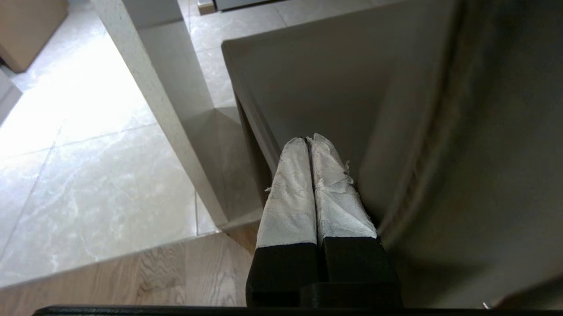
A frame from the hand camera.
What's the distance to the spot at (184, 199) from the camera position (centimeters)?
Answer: 99.2
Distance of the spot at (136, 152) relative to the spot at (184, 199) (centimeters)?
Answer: 36.9
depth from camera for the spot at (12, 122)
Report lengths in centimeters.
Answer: 138.7
